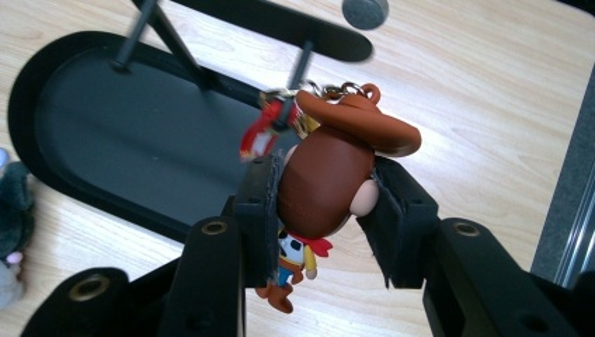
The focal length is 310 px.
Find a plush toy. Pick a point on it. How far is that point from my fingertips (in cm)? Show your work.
Where the fingertips would meet: at (321, 186), depth ≈ 11.2 cm
Plush toy: at (16, 195), depth ≈ 26.8 cm
Forward = object depth - fingertip depth = 26.8 - 11.2 = 15.6 cm
Right of the fingertips ≈ -25.8 cm
Down from the fingertips ≈ 1.8 cm
Straight-line distance = √(forward² + right² + down²) = √(15.6² + (-25.8)² + 1.8²) = 30.2 cm
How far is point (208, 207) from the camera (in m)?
0.299
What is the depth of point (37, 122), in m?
0.297
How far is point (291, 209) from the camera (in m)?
0.091
